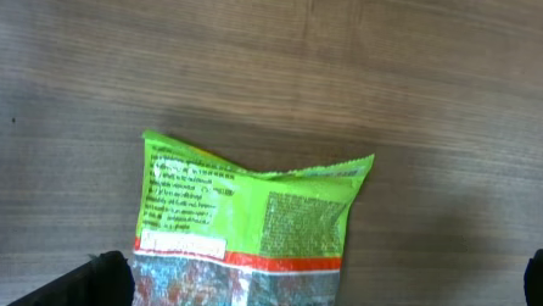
Depth-wise, along the approach, the bright green printed snack bag at pixel x=241, y=229 lies in front of the fingers by eleven centimetres.
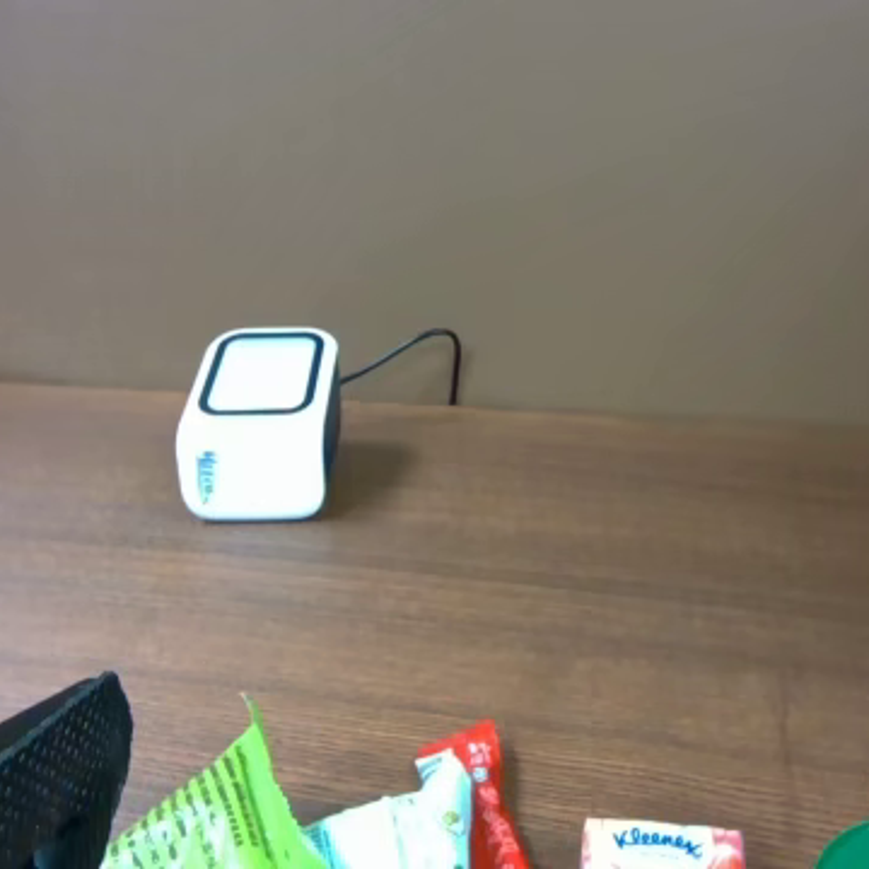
Depth-wise, along the approach, the red wrapper at pixel x=474, y=744 lies in front of the fingers by sixteen centimetres.
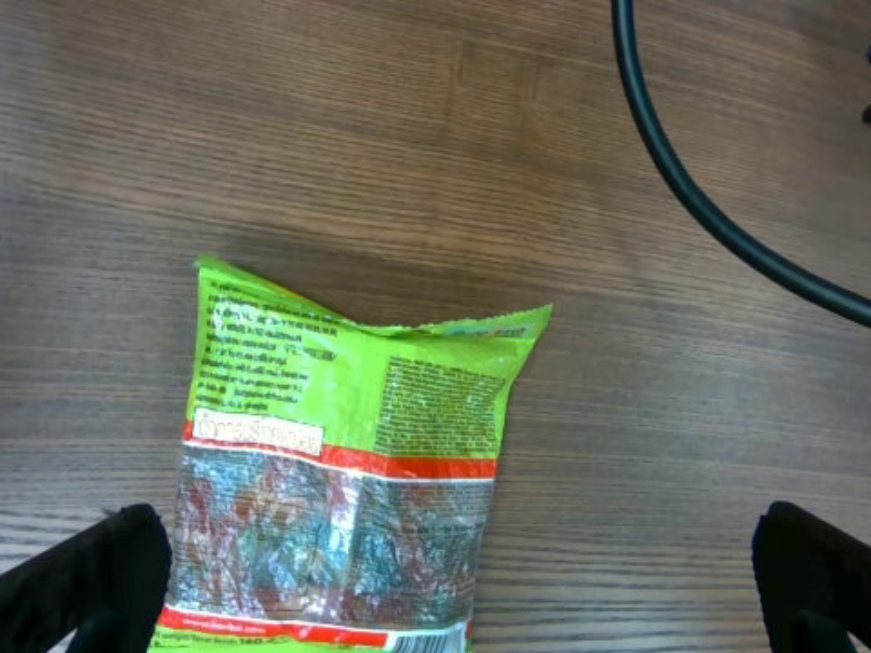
Depth-wise, along the approach, the green snack bag at pixel x=343, y=428 lies in front of the fingers by twelve centimetres.
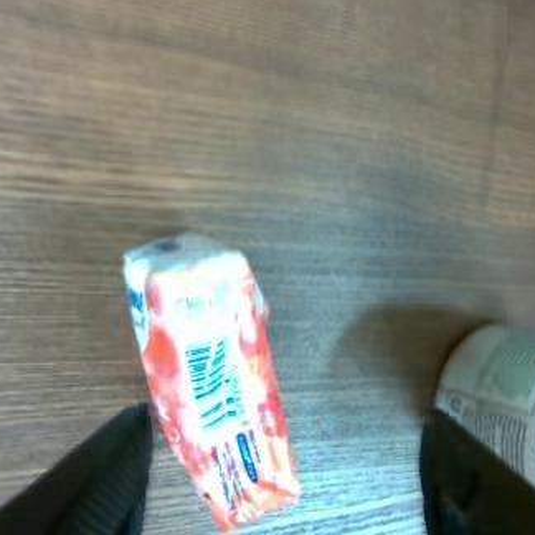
Depth-wise, along the approach, the long red packet at pixel x=197, y=303 lies in front of the fingers by three centimetres.
